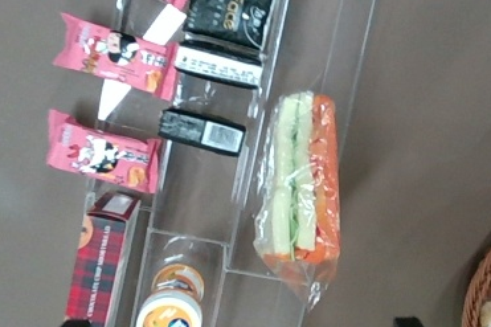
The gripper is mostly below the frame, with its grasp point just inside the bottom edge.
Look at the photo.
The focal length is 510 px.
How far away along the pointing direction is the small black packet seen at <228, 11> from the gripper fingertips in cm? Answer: Roughly 30.5cm
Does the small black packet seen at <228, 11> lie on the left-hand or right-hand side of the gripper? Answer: Left
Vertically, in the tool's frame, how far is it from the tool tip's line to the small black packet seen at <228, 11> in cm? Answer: 13.3cm up
